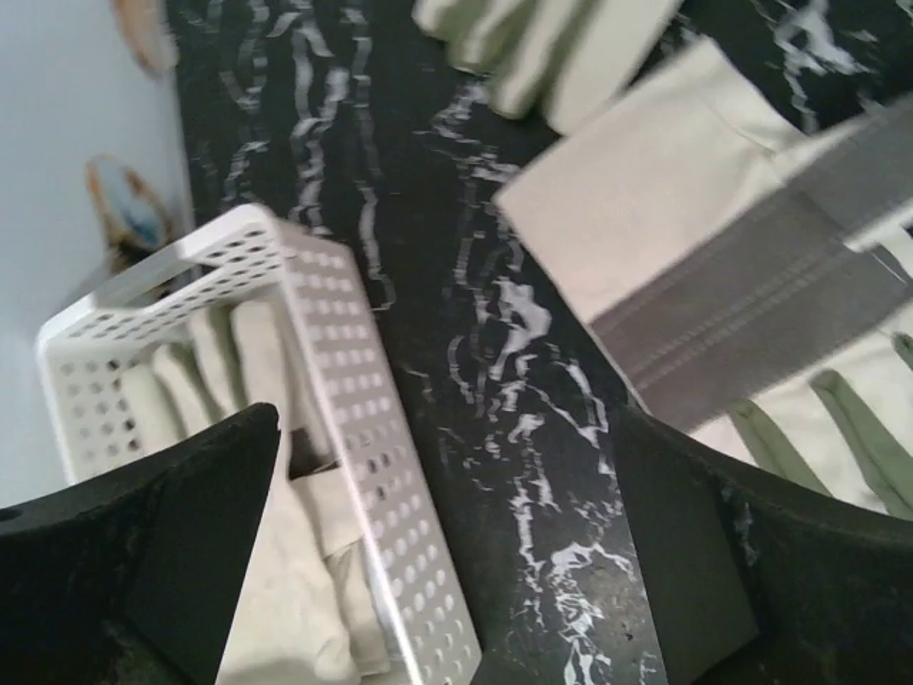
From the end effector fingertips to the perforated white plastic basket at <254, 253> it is 21.7 cm.
